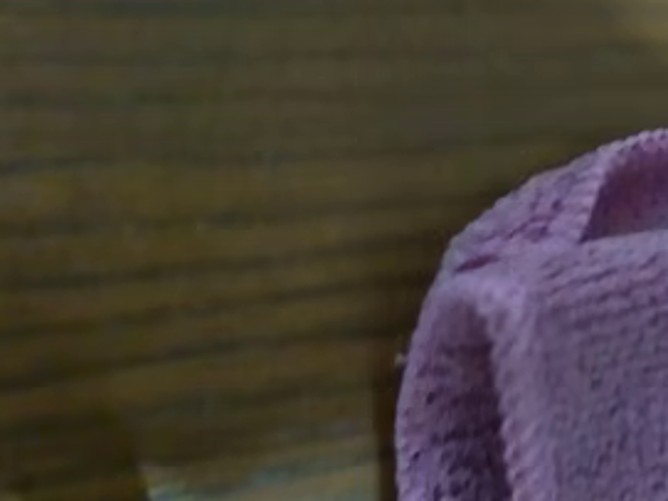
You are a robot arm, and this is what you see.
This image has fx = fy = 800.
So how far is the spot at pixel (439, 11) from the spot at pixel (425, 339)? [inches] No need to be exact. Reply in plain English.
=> A string stretched from the spot at pixel (439, 11) to the spot at pixel (425, 339) would measure 2 in.
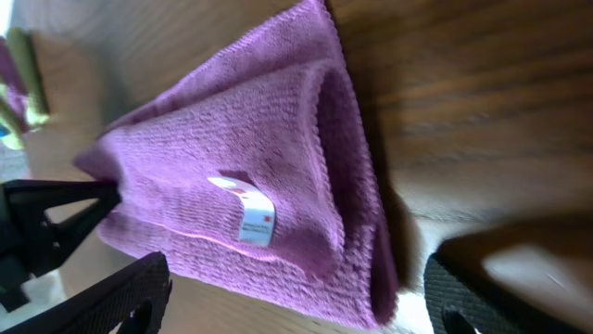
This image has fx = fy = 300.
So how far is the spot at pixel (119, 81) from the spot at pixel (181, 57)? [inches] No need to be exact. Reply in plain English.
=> A string stretched from the spot at pixel (119, 81) to the spot at pixel (181, 57) would measure 4 in.
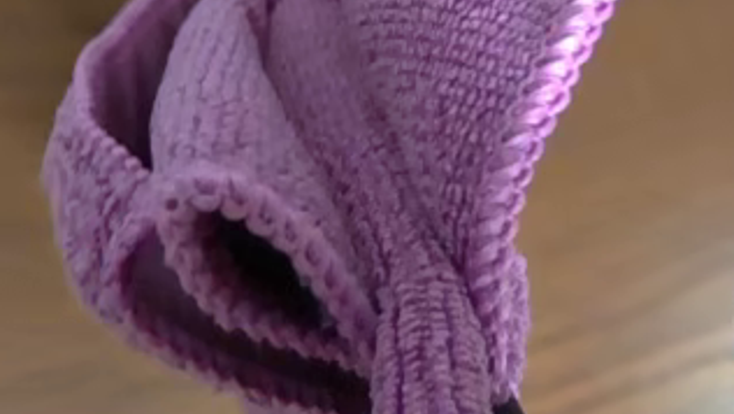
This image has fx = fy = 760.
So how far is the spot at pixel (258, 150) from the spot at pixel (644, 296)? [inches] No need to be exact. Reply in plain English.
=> A string stretched from the spot at pixel (258, 150) to the spot at pixel (644, 296) would measure 11 in.
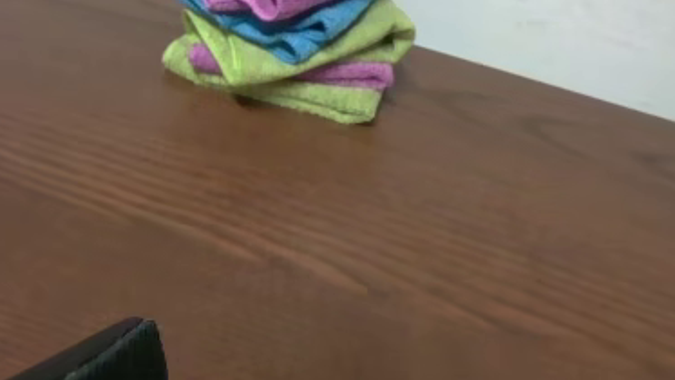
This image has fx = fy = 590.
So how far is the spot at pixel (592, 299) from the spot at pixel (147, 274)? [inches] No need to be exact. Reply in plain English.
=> A string stretched from the spot at pixel (592, 299) to the spot at pixel (147, 274) would measure 10 in.
